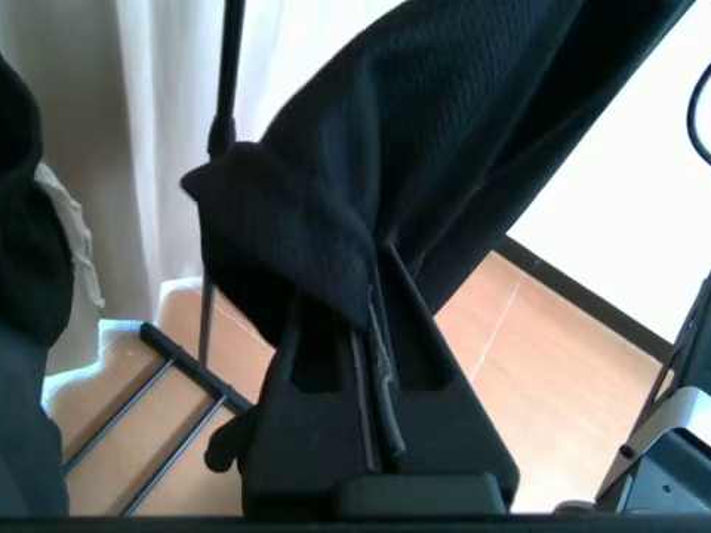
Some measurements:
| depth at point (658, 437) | 437 mm. |
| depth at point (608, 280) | 1608 mm. |
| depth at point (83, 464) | 1022 mm. |
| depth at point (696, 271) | 1444 mm. |
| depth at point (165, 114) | 783 mm. |
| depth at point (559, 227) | 1590 mm. |
